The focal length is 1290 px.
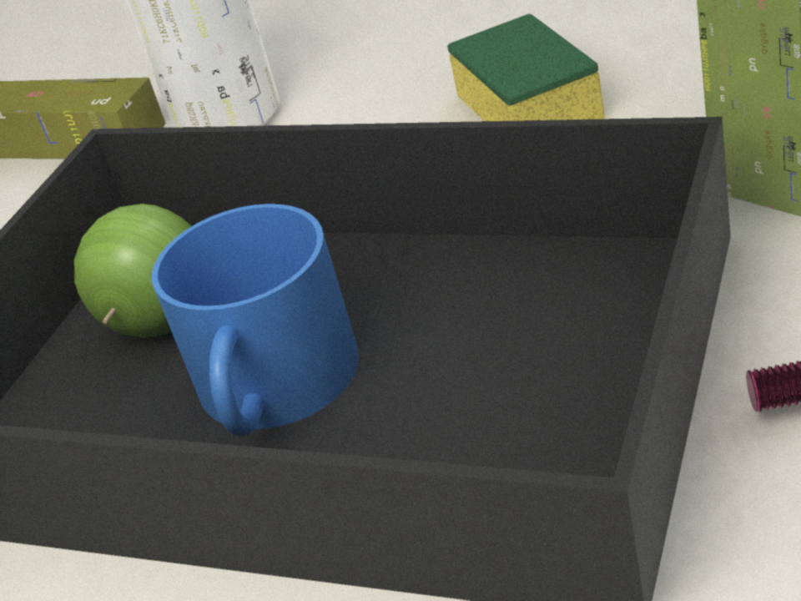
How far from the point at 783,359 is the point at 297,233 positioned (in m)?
0.250

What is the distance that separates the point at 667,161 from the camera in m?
0.671

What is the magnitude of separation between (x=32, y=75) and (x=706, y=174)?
65.4 cm

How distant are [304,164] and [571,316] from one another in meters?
0.189

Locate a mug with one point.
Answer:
(266, 333)

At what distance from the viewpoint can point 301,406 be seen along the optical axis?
642 mm

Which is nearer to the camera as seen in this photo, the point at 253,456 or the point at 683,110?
the point at 253,456

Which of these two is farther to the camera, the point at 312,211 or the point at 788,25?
the point at 312,211

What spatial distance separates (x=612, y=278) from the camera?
2.242 feet

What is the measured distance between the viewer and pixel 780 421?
580 millimetres

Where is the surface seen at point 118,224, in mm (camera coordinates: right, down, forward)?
(-151, -41, 690)

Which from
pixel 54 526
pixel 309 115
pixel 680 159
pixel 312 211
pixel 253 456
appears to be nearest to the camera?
pixel 253 456

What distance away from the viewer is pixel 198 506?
555mm

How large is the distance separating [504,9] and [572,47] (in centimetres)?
17.3

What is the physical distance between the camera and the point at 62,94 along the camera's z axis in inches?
36.58

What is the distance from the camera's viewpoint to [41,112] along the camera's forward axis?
0.914 m

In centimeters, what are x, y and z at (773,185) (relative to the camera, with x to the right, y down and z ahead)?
(20.2, -6.2, 69.6)

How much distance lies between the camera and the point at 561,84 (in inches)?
31.22
